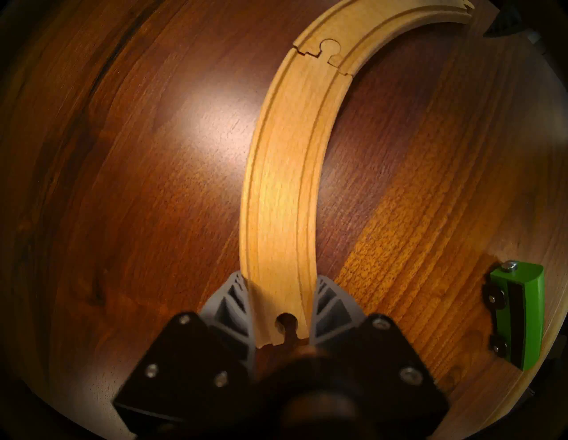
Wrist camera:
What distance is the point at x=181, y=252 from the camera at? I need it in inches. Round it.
approx. 5 inches
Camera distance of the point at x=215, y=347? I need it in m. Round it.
approx. 0.06 meters
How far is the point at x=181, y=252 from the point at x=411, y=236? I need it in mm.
approx. 137 millimeters
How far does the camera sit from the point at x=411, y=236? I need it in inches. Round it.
approx. 5 inches
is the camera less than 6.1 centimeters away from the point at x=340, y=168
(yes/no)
no
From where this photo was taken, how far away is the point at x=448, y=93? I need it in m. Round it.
approx. 0.12 meters
